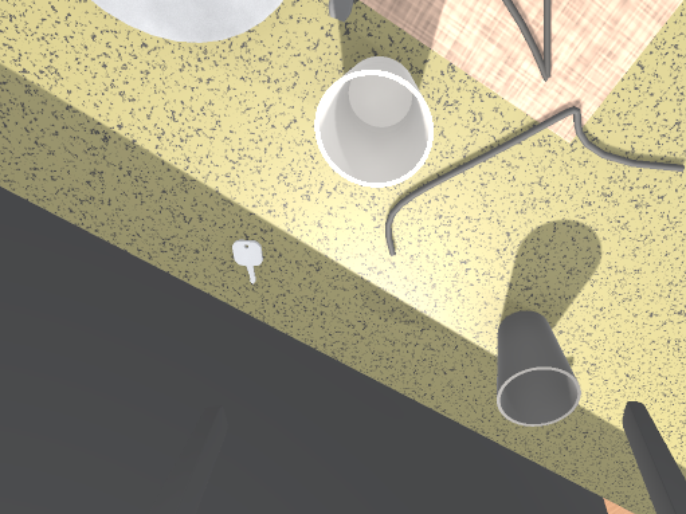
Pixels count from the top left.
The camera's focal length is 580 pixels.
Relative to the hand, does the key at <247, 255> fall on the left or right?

left

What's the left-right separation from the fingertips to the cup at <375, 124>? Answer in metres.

left by 0.038

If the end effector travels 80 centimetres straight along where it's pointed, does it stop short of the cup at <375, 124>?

No

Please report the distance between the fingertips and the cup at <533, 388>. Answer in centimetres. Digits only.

43.4

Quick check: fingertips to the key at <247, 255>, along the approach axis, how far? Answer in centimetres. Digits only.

36.2

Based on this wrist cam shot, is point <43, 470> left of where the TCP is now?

Yes

